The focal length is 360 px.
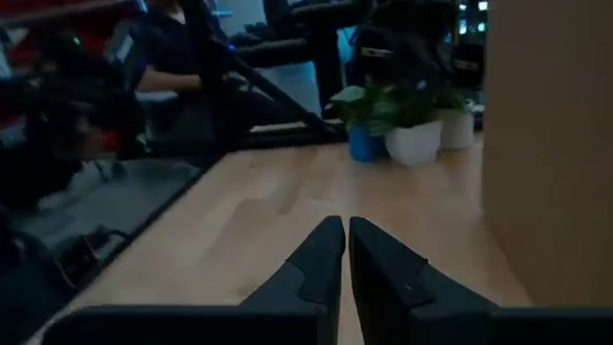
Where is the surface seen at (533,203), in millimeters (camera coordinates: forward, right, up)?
(275, 177, -24)

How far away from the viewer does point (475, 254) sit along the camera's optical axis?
363 mm

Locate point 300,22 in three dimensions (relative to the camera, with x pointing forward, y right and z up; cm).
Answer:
(106.0, -1.8, 44.9)

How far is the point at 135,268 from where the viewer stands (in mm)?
433

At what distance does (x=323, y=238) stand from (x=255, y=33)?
1.201 metres

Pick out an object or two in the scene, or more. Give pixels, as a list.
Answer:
- seated person (170, 53)

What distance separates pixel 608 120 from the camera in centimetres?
17.6

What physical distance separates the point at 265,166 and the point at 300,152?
0.283 feet

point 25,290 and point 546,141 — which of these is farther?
point 25,290

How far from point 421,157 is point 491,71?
245 mm

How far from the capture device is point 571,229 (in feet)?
0.727

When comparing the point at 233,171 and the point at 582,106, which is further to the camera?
the point at 233,171

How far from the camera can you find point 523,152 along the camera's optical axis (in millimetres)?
287

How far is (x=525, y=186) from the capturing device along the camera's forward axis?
287mm

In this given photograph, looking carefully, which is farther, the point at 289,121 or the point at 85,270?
the point at 289,121

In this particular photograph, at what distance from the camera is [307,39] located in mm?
1072

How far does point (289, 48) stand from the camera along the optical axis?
109.4cm
